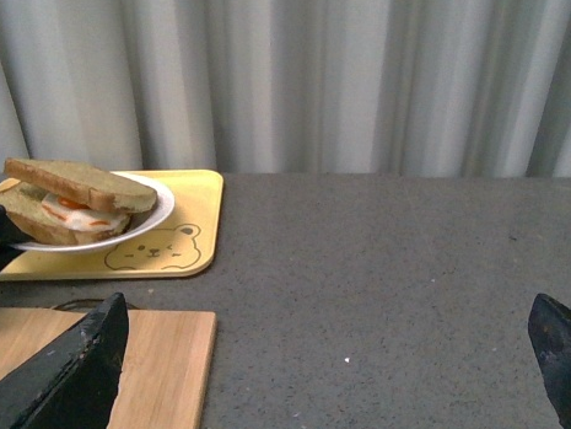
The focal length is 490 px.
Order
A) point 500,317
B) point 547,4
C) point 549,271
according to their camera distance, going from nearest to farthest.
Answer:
point 500,317 < point 549,271 < point 547,4

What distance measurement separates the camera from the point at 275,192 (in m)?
0.68

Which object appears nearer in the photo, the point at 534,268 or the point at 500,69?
the point at 534,268

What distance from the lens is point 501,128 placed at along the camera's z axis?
70.7cm

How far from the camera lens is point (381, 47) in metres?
0.64

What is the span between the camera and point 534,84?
0.65 meters

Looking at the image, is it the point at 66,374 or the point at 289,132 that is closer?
the point at 66,374

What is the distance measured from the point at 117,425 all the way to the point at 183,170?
0.42 metres

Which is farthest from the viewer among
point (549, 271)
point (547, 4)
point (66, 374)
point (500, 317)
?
point (547, 4)

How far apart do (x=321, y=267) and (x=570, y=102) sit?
0.45m

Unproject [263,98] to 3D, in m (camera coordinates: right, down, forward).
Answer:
(-0.032, -0.165, 0.693)

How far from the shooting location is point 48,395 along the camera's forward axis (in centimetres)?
7.1

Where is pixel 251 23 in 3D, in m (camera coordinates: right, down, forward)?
(-0.046, -0.255, 0.644)

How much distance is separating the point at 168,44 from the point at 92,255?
0.951 ft

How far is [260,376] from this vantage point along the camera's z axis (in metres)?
0.41

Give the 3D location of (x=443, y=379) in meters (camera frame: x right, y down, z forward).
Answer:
(0.131, 0.136, 0.411)

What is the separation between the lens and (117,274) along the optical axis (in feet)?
1.71

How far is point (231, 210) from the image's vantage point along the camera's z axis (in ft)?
2.11

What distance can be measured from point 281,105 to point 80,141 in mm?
292

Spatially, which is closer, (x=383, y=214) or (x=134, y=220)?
(x=134, y=220)

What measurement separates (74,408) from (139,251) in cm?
49.6

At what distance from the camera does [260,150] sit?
739 millimetres

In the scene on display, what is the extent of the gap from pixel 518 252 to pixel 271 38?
40.4 centimetres
